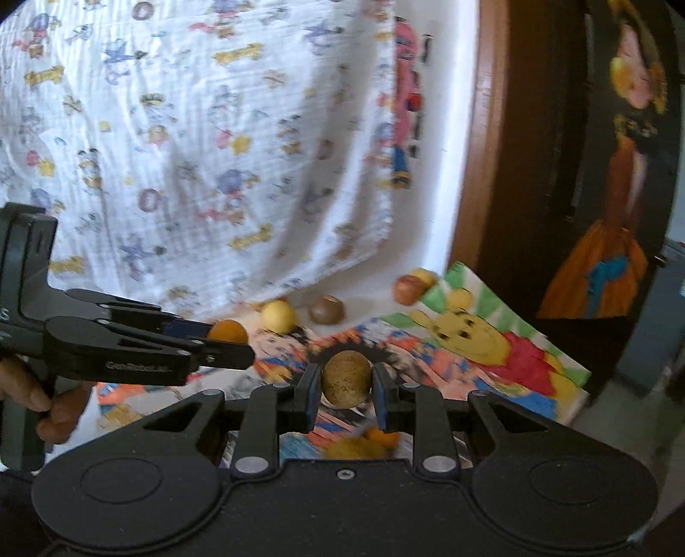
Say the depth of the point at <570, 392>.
Approx. 43.4 cm.
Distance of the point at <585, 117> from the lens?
Approx. 56.3 cm.
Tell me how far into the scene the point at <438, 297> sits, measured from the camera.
Approx. 66.4 cm.
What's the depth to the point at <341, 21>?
Approx. 36.8 cm.
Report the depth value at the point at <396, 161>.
Approx. 58.9 cm.
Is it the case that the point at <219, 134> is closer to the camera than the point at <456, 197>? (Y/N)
Y.
